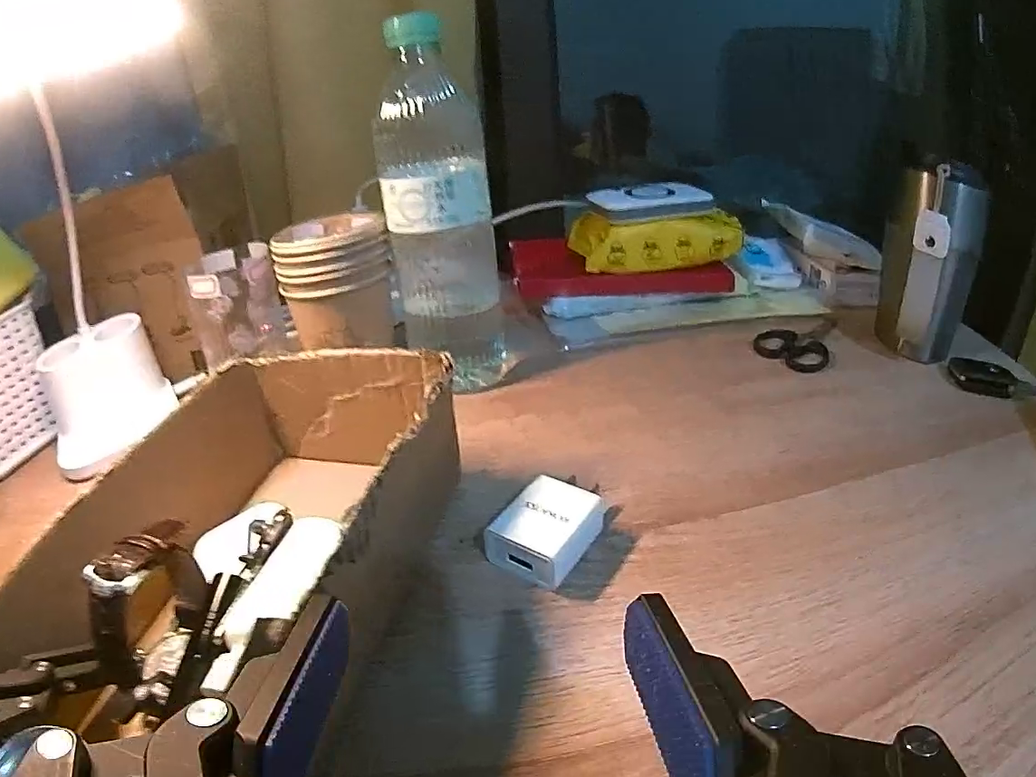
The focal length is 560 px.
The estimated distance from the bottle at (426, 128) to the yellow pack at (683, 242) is 0.230 m.
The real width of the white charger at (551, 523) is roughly 0.037 m.
